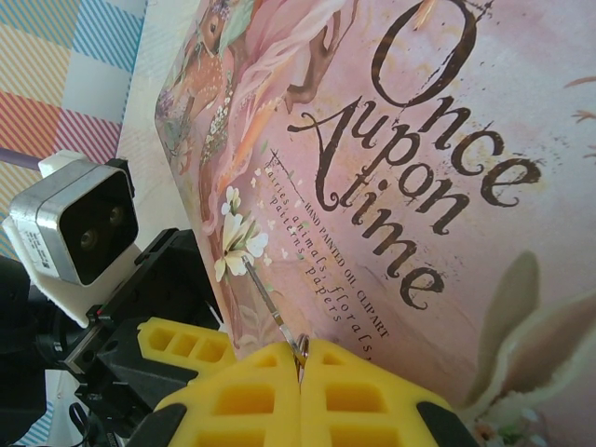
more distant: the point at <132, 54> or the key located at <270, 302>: the point at <132, 54>
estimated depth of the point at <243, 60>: 15.1 centimeters
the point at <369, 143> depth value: 10.2 centimeters
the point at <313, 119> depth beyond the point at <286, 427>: 6.1 centimeters
